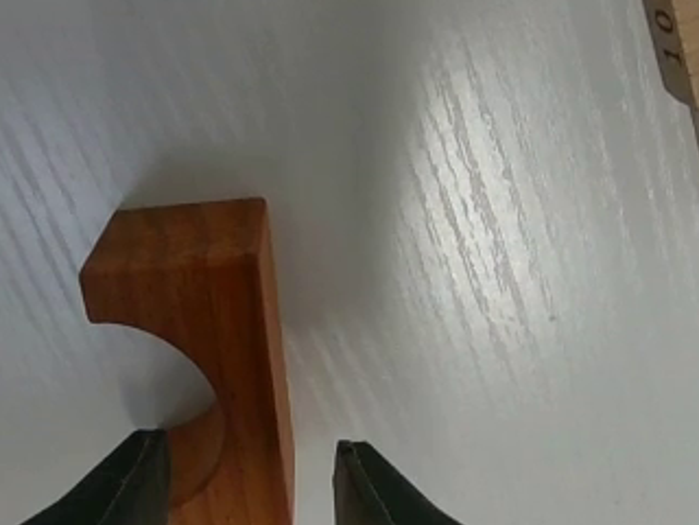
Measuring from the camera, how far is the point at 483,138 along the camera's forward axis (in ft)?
0.524

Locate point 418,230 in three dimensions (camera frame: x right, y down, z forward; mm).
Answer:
(13, -6, 166)

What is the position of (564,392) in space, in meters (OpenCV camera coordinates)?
(0.044, 0.027, 0.181)

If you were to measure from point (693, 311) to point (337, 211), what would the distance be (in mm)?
73

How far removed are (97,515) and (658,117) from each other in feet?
0.386

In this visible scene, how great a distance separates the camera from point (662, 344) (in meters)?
0.178

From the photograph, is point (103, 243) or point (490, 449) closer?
point (103, 243)

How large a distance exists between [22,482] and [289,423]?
0.216ft

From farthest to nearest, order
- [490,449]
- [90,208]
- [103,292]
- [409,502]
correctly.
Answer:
[490,449], [90,208], [103,292], [409,502]

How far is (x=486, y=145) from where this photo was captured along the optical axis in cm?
16.0

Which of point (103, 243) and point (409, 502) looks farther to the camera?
point (103, 243)

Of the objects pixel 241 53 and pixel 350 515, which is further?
pixel 241 53

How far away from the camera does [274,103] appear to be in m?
0.155

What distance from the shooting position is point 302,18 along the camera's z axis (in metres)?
0.150

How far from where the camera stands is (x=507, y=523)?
194 mm

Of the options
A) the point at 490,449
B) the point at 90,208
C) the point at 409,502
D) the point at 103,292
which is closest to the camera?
the point at 409,502

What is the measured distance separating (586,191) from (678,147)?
0.056 ft

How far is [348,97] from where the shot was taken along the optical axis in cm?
15.6

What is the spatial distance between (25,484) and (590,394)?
0.411ft

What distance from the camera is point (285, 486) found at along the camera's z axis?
15.4cm

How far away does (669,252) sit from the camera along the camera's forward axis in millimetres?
170

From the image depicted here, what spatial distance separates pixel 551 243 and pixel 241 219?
0.060 metres

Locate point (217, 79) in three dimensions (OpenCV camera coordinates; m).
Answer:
(-0.024, -0.032, 0.153)
